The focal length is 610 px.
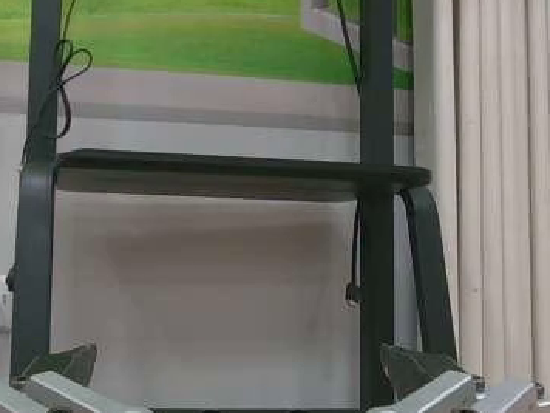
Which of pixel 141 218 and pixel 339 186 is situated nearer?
pixel 339 186

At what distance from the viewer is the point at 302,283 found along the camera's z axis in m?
1.050

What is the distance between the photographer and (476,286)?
3.225ft

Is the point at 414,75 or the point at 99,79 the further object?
the point at 414,75

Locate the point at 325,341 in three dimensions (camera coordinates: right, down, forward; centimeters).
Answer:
(8.5, 23.4, 105.7)

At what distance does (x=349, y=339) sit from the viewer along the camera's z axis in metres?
1.071

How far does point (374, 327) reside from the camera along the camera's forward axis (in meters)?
0.957

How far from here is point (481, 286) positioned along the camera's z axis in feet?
3.230

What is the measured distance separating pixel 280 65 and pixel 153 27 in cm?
22.7

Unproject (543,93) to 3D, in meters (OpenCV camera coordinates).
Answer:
(0.439, -0.186, 1.051)

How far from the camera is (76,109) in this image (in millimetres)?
951

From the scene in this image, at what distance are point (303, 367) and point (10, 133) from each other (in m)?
0.619

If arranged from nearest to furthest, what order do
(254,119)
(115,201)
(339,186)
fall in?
(339,186) → (115,201) → (254,119)

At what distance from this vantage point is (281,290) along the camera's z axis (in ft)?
3.405

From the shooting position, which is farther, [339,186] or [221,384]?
[221,384]

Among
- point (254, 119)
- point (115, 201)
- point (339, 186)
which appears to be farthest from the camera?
point (254, 119)

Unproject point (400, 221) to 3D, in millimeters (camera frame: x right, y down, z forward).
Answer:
(214, 28, 1069)

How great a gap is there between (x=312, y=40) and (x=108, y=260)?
1.708ft

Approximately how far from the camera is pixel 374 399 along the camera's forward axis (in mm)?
946

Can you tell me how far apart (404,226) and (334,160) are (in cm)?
16.6

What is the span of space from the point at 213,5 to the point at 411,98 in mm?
391

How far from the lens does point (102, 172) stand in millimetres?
702

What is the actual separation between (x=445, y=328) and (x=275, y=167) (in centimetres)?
31.6
